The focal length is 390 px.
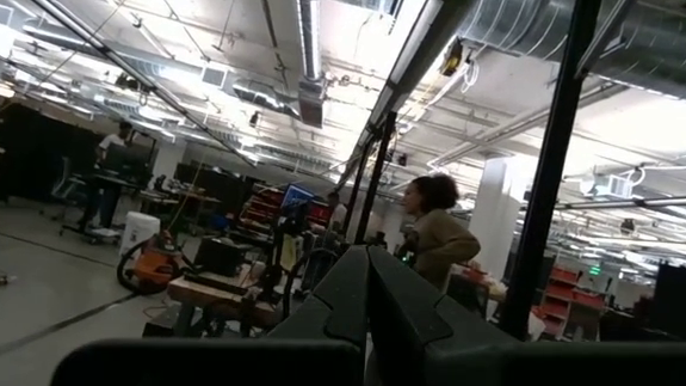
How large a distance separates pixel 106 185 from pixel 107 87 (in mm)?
1524

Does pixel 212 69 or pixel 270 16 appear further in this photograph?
pixel 212 69

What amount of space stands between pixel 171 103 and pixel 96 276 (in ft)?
9.426

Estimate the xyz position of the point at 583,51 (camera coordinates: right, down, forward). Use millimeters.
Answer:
(458, -268, 740)

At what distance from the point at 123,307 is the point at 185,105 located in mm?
3511

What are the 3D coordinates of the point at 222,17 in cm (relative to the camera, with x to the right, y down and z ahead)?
(-135.7, -197.0, 430.9)

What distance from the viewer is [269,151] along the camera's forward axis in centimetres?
598.2

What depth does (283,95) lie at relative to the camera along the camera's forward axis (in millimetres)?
5747

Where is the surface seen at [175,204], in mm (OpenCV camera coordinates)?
(-2473, 177, 5647)

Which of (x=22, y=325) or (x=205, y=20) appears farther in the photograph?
(x=205, y=20)

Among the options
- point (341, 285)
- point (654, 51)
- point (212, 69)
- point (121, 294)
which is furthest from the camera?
point (212, 69)

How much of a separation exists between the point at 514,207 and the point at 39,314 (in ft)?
16.979

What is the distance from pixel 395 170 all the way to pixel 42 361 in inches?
182.93

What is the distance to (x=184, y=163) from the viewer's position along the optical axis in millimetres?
5919

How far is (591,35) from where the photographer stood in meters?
0.747

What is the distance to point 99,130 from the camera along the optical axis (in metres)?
5.849

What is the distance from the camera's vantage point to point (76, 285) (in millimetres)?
3820

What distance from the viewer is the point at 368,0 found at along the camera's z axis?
2.546m

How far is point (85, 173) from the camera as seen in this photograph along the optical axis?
5.685m

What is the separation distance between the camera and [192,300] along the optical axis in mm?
1728

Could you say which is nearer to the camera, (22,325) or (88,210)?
(22,325)

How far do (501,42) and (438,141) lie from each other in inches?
113.82

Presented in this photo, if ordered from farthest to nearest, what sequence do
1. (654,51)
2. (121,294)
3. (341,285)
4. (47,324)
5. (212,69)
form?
(212,69)
(121,294)
(47,324)
(654,51)
(341,285)
